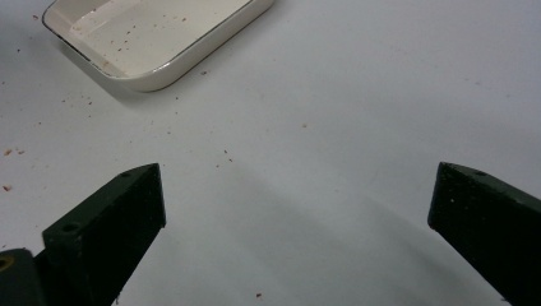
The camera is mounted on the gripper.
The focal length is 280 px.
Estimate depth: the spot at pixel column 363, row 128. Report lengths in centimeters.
14.2 cm
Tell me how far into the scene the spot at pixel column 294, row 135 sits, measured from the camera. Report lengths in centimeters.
14.5 cm
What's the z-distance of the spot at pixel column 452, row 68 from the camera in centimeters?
15.6 cm
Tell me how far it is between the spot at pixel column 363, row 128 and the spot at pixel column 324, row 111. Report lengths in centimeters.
2.2 cm
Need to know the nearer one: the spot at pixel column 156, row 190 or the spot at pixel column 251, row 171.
The spot at pixel column 156, row 190
